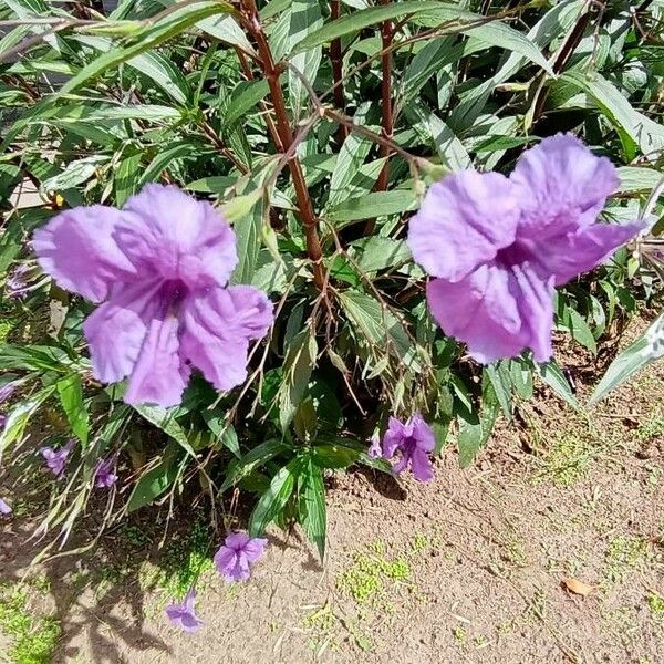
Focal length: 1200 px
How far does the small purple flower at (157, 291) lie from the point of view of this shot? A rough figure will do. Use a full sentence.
The depth of the small purple flower at (157, 291) is 246 millimetres.

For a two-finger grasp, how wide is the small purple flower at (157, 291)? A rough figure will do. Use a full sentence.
In reality, the small purple flower at (157, 291) is 48 millimetres wide.

